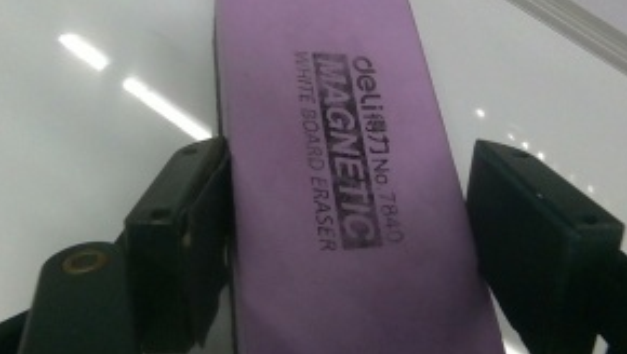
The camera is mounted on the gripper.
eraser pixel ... 342,175
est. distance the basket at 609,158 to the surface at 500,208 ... Basket not visible
